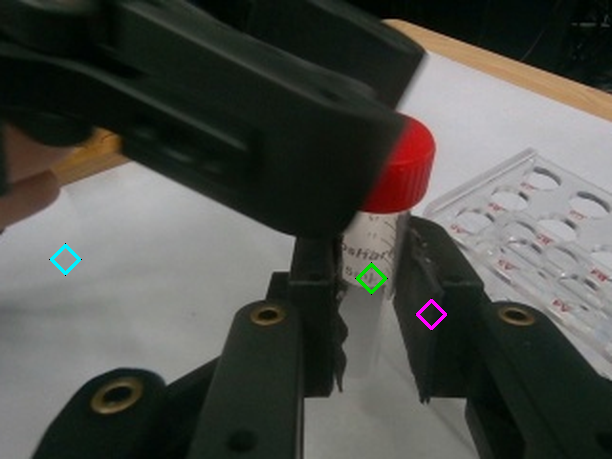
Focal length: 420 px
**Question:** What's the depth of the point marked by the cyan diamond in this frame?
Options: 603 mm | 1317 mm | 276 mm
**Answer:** 276 mm

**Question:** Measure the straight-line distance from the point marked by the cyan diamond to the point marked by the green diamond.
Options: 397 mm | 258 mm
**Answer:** 258 mm

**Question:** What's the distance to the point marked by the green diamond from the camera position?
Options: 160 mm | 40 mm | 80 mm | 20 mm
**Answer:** 80 mm

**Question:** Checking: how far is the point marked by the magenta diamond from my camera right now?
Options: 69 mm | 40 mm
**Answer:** 69 mm

